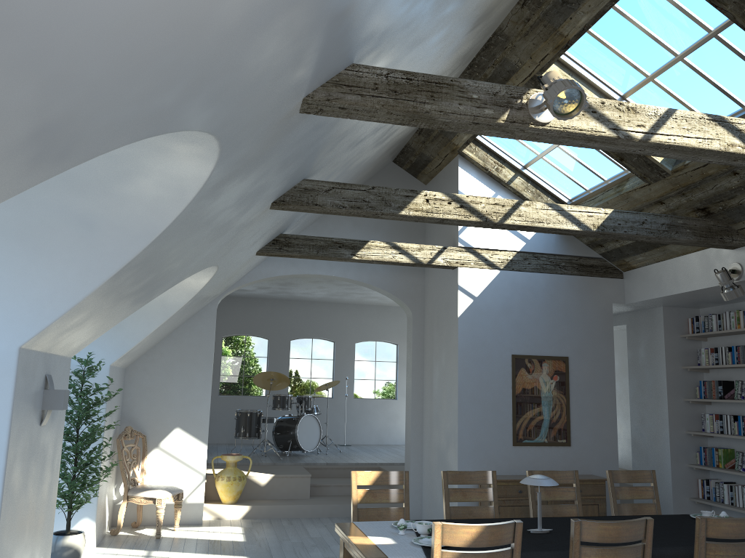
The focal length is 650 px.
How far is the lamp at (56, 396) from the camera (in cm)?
419.1
